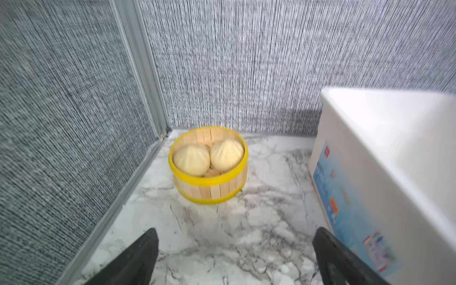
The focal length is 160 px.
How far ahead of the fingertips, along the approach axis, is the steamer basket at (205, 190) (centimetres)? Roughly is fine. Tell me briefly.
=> 16 centimeters forward.
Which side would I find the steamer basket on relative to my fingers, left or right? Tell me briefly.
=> Left, judging by the image.
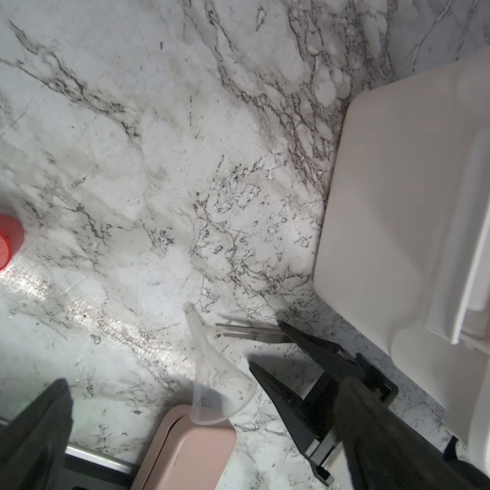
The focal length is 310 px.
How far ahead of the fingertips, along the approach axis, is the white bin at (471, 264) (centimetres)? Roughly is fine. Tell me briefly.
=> 5 centimeters forward.
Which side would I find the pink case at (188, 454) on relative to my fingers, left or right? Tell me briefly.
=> Left, judging by the image.
